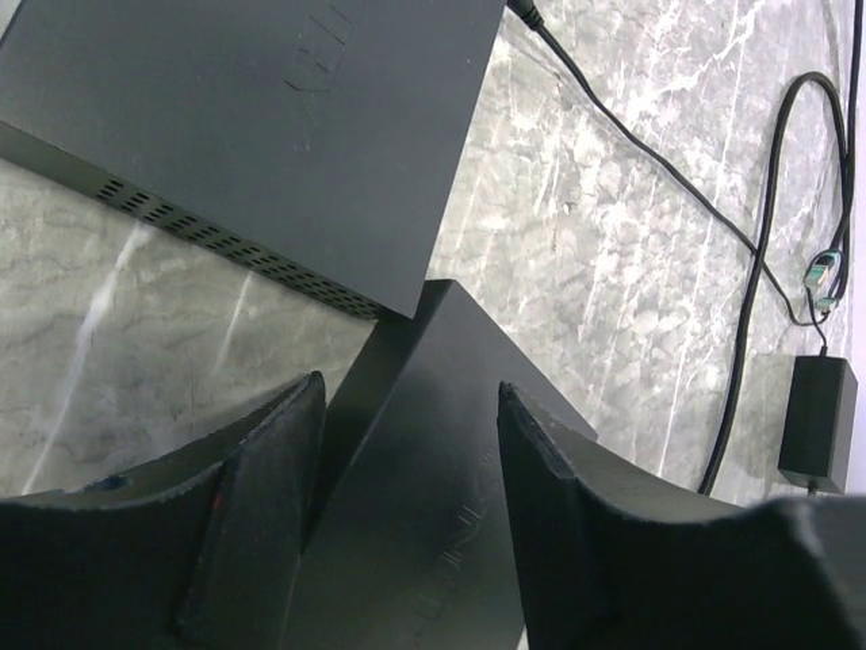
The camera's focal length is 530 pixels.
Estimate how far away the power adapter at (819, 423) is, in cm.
41.8
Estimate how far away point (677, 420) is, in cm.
31.3
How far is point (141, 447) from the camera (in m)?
0.124
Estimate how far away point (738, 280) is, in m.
0.374
